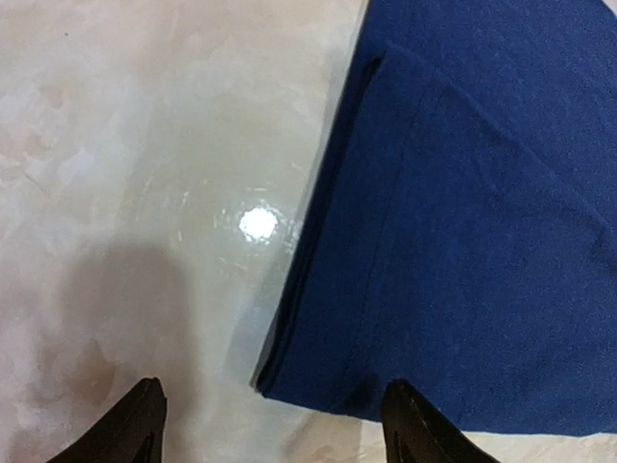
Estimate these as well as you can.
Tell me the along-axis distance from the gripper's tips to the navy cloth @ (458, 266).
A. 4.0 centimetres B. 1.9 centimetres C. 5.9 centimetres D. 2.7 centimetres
A.
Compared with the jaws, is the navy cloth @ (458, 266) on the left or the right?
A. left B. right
B.
